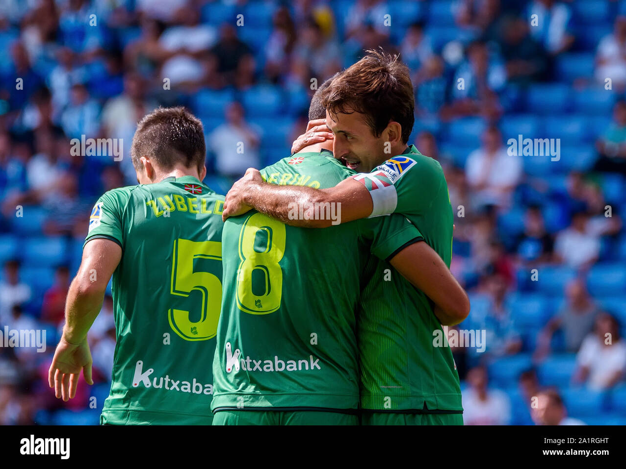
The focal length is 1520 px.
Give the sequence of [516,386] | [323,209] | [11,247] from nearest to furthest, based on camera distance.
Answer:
[323,209], [516,386], [11,247]

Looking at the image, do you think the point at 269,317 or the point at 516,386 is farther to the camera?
the point at 516,386

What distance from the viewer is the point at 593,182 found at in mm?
17231

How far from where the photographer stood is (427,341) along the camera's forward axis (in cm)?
492

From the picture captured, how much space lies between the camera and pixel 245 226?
16.4ft

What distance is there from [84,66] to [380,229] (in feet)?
48.8

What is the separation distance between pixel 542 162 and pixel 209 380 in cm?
1212

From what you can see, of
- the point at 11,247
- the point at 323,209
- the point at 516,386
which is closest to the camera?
the point at 323,209

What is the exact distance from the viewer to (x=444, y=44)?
19186 millimetres

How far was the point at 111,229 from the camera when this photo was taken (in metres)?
6.03

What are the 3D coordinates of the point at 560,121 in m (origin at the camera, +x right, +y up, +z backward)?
(3.10, 1.41, -19.01)

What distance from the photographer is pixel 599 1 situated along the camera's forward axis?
68.0 feet

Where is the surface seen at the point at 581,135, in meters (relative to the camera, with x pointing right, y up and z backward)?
(3.31, 1.22, -18.78)

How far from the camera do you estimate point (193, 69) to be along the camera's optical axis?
1933cm

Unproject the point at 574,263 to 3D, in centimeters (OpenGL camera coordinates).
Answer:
(282, -31, -1637)

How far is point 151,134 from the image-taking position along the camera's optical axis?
6774 millimetres

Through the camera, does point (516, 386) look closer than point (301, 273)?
No

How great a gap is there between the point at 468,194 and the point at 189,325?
1065 centimetres

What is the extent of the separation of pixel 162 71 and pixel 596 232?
20.0ft

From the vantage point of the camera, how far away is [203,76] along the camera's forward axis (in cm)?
1933

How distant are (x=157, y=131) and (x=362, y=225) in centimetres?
211

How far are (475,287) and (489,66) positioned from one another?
4.53 m
